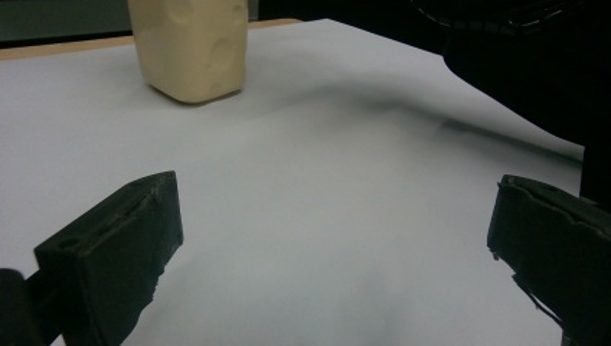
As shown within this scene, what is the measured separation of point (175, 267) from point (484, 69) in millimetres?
294

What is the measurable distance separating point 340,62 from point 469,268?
35.2 cm

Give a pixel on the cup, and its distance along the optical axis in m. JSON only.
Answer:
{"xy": [190, 46], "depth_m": 0.258}

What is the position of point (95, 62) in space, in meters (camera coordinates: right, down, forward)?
(-0.234, -0.123, 0.346)

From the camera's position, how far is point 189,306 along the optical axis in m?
0.147

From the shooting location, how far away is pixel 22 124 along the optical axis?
0.238m

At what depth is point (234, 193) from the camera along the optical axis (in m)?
0.211

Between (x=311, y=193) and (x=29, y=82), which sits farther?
(x=29, y=82)

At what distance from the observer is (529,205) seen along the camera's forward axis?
0.248 ft

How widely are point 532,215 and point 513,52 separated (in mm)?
243

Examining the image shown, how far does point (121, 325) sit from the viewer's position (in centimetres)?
6.3

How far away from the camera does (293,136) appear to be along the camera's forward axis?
0.279 metres

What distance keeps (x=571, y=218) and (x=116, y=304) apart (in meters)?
0.096

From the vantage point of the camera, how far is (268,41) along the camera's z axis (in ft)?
1.611

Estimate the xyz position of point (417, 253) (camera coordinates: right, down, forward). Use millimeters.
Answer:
(69, 49, 192)

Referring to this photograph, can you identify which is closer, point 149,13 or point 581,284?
point 581,284

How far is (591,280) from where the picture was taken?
0.063m
